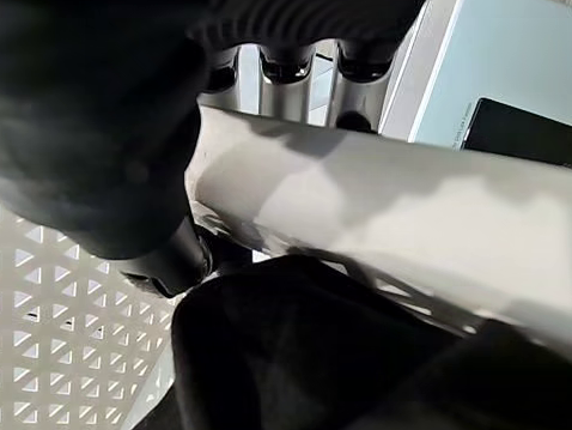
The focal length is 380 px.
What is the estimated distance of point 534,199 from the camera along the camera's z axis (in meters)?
0.078

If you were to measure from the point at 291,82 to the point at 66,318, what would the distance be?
14.0cm

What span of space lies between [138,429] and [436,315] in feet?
0.250

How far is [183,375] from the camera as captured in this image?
78 millimetres

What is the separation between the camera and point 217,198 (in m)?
0.109

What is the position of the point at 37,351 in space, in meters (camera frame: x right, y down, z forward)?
(-0.111, 0.061, 0.155)

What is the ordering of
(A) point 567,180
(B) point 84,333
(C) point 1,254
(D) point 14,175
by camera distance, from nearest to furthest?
(D) point 14,175
(A) point 567,180
(C) point 1,254
(B) point 84,333

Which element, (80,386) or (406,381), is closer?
(406,381)

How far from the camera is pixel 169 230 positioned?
0.079 m

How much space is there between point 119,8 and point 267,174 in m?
0.060

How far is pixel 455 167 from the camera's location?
0.084 m

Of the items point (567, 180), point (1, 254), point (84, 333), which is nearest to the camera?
point (567, 180)

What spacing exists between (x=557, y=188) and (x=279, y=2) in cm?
6.1

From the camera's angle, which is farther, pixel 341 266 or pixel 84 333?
pixel 84 333

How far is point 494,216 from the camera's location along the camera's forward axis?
79mm

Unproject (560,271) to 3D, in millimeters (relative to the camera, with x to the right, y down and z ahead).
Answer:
(48, 10, 72)

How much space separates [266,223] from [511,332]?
5.8 cm

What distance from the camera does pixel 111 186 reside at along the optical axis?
0.061 meters

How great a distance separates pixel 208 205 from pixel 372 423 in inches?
2.78

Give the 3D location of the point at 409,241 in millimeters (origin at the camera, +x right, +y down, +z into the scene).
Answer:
(26, 6, 83)

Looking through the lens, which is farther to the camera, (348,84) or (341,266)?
(348,84)

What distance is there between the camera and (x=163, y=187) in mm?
70

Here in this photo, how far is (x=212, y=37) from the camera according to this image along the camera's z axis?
73 millimetres
